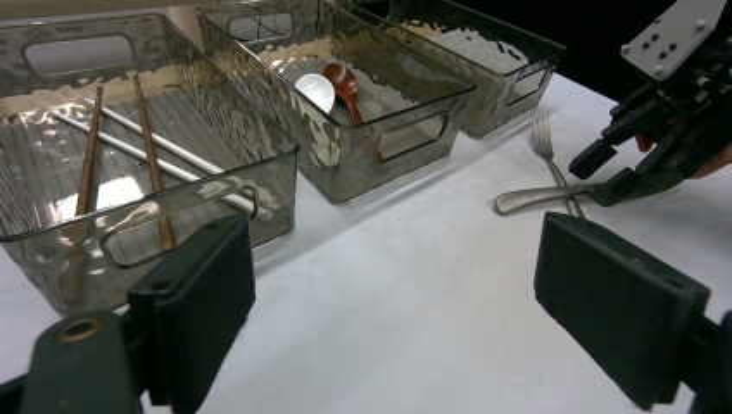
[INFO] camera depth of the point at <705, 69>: 0.269 metres
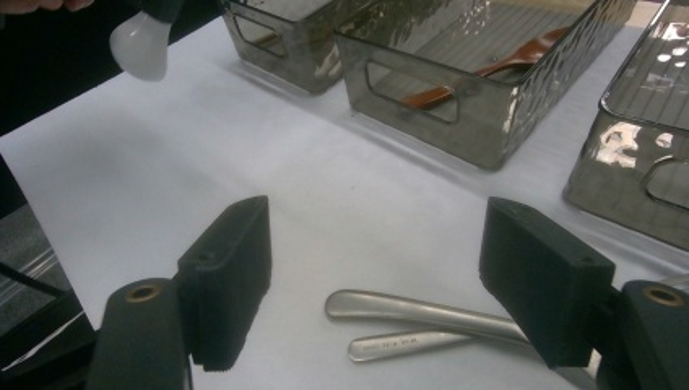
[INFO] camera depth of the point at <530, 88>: 0.219 metres
